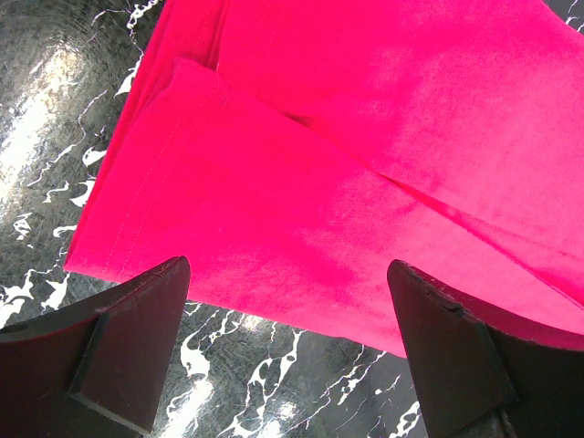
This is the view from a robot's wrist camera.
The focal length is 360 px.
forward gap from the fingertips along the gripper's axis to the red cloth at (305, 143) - 5.8 centimeters.
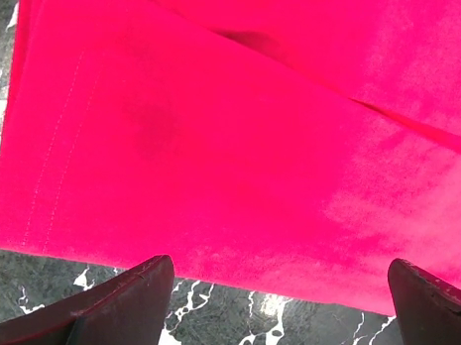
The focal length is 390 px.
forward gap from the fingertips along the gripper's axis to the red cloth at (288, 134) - 5.6 centimeters.
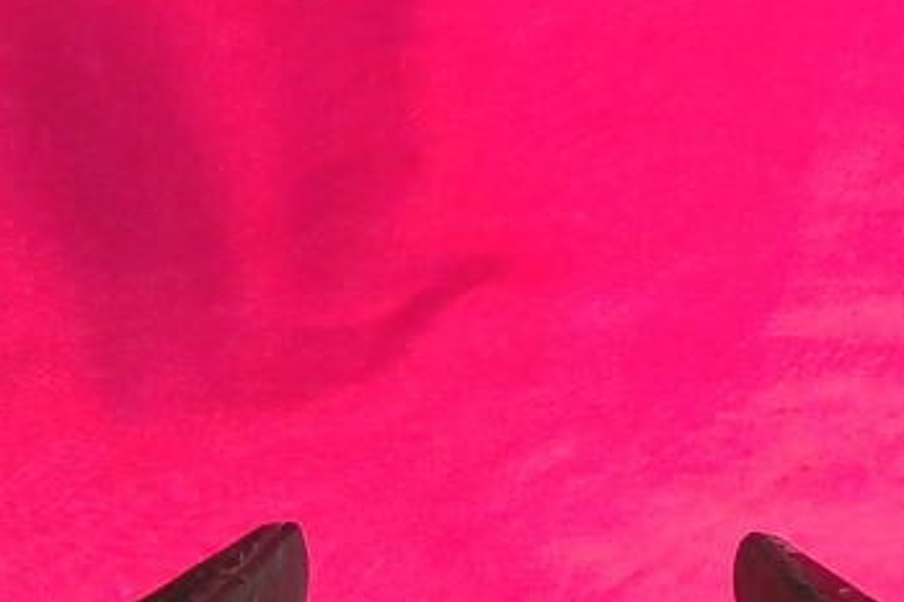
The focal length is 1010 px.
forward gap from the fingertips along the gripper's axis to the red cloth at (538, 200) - 6.5 centimeters.
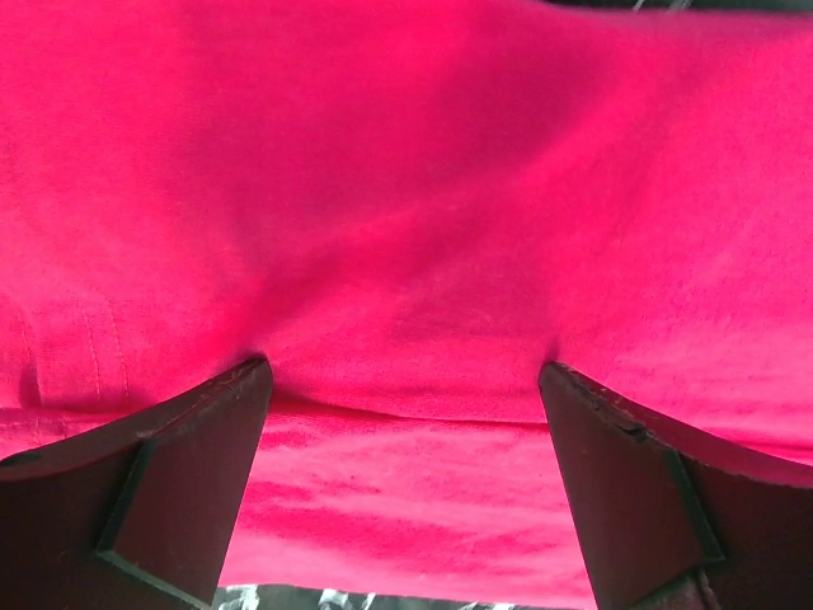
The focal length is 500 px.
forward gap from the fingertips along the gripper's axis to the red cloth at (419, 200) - 1.1 centimeters.
